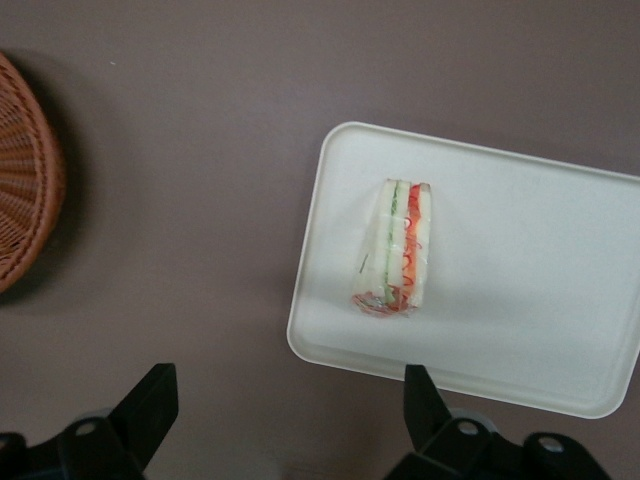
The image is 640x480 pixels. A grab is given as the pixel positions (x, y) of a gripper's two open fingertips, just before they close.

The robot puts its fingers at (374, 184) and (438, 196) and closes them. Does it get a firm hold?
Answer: No

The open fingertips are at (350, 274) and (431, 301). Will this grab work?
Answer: Yes

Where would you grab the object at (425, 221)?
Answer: [[361, 256], [434, 273]]

